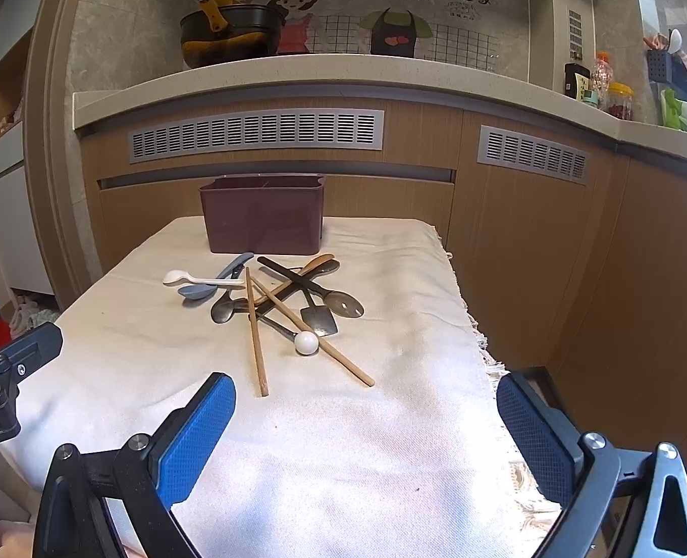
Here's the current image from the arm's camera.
For this image, determine the depth of the surface at x=509, y=177. Give it in m. Round it. -> 0.55
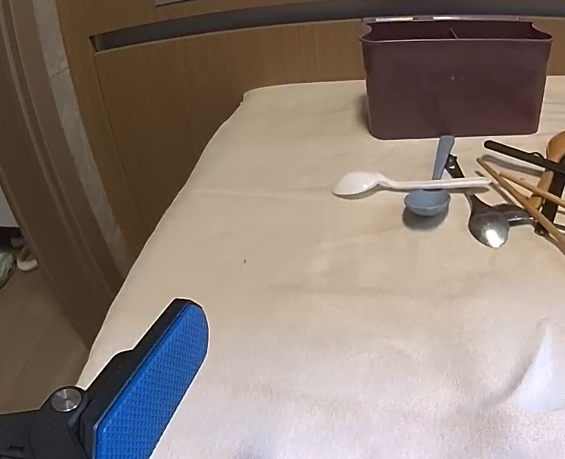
For this image, determine the depth of the surface at x=529, y=77. Give it in m. Round it. -> 0.36
